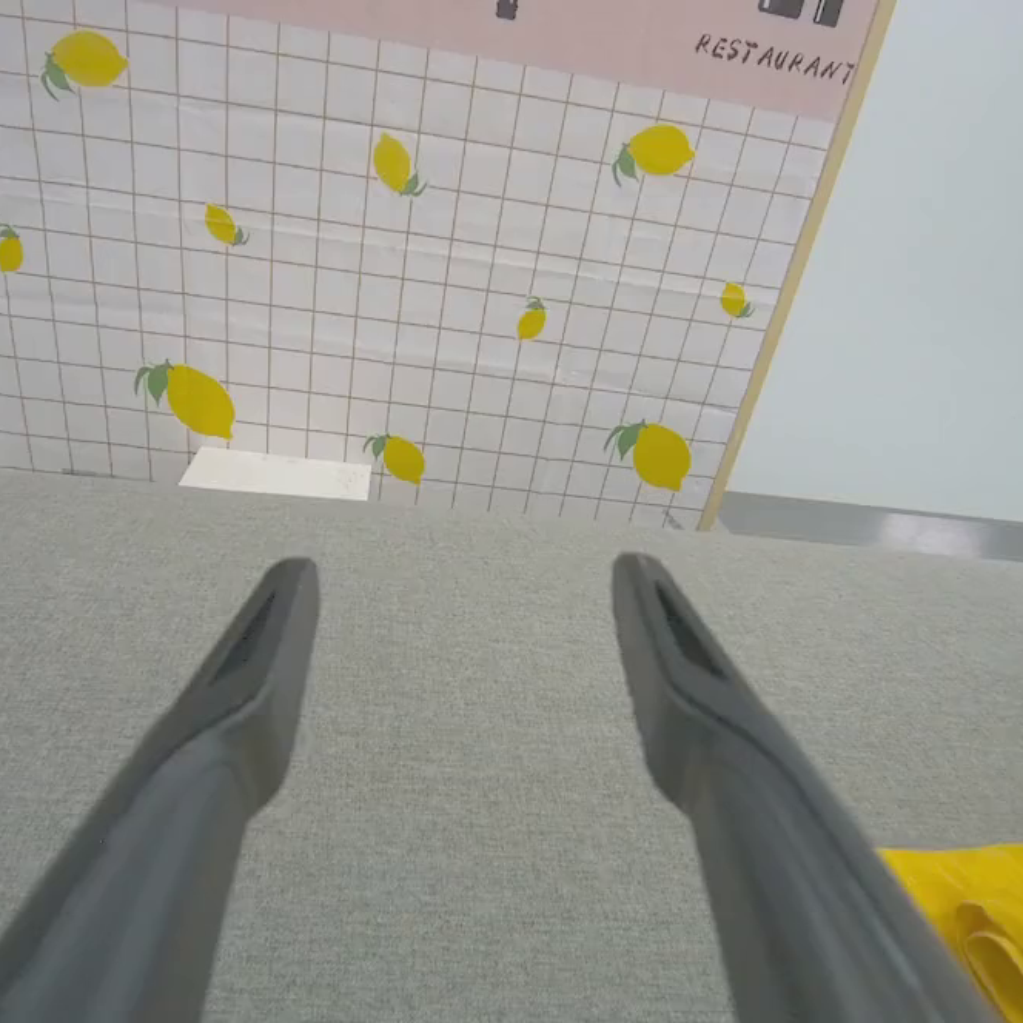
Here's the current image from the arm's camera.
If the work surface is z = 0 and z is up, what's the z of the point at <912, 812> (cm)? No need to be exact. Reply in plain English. It's 0 cm up.
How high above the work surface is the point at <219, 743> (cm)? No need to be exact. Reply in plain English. It's 15 cm up.
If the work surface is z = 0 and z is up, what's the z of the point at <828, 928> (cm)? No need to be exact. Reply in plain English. Its height is 16 cm.
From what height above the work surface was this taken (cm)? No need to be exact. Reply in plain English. The camera is at 22 cm.
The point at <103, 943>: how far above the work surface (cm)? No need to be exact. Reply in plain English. It's 15 cm up.
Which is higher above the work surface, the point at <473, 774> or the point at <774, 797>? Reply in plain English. The point at <774, 797> is higher.
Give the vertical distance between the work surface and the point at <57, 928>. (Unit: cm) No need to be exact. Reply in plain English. It's 16 cm up.
